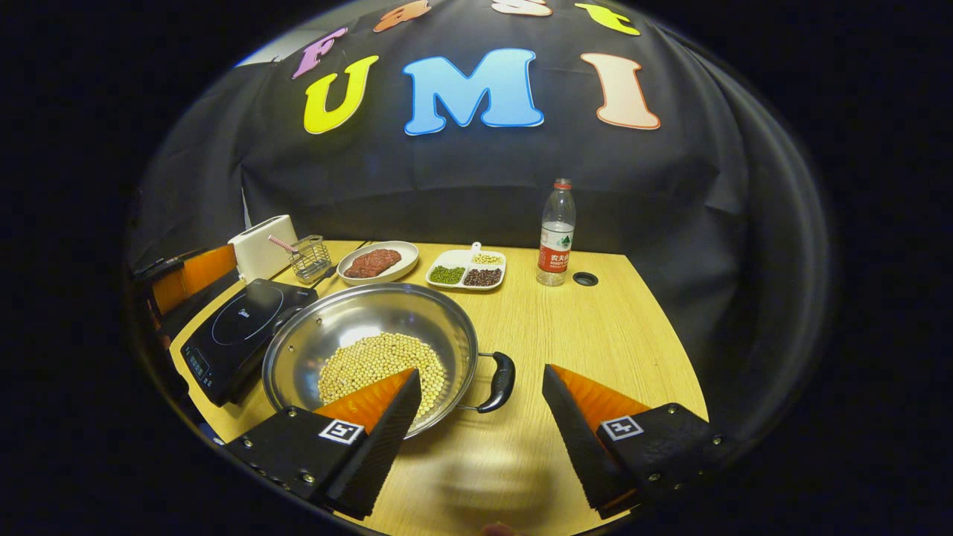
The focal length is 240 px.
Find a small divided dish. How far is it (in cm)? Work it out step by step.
Position in the image: (458, 257)
Edges: (433, 262), (506, 268)
Size in the image = sqrt((506 - 433)^2 + (268 - 262)^2) = 73 px
True size: about 16.9 cm
Distance from the camera = focal length * true size / size in the image = 240 * 16.9 / 73 = 55.6 cm
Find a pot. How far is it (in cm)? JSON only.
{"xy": [385, 307], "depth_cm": 35.1}
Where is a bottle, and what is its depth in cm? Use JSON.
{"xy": [561, 207], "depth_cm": 38.8}
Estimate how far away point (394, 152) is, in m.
0.545
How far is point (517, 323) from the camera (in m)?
0.375
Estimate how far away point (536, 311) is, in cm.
39.9
